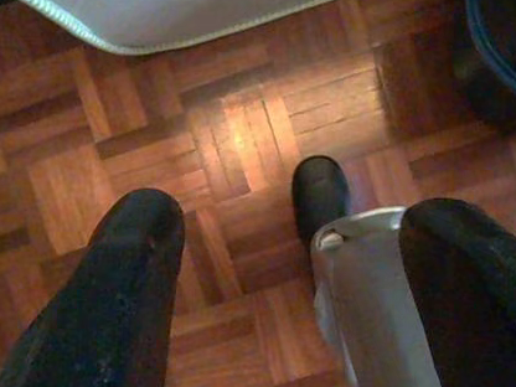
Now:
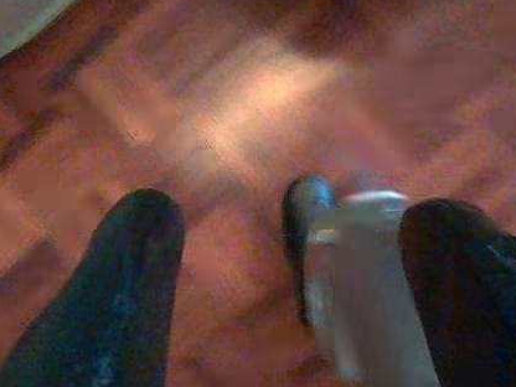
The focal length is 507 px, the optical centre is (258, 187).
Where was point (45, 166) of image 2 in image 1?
[151, 169]
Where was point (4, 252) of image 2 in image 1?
[76, 231]
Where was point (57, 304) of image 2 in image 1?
on the gripper
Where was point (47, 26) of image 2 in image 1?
[209, 40]
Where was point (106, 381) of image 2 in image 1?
on the gripper
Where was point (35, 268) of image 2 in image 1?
hidden
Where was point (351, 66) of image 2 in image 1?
hidden
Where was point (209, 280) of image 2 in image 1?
[264, 337]
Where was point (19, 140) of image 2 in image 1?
[136, 134]
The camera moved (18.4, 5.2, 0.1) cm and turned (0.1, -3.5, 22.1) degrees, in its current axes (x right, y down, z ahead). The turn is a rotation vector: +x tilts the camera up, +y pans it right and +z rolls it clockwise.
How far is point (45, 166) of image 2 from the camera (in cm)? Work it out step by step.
Match in image 1: (151, 169)
Lens distortion: small
With the camera's turn undone = (151, 169) rotated by (-0.1, 3.5, -22.1) degrees = (183, 205)
Shift in x = 183 − 45 = 138 px
Pixels from centre = 183 − 258 = -75 px
Depth = (focal length × move right − pixels from centre × move ahead) / shift = (507 × 18.4 − (-75) × 0.1) / 138 = (9328.8 − (-7.5)) / 138 = 9336.3 / 138 = 67.7 cm
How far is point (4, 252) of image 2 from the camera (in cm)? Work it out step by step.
Match in image 1: (76, 231)
Lens distortion: small
With the camera's turn undone = (76, 231) rotated by (-0.1, 3.5, -22.1) degrees = (139, 289)
Shift in x = 139 − 4 = 135 px
Pixels from centre = 139 − 258 = -119 px
Depth = (focal length × move right − pixels from centre × move ahead) / shift = (507 × 18.4 − (-119) × 0.1) / 135 = (9328.8 − (-11.9)) / 135 = 9340.7 / 135 = 69.2 cm
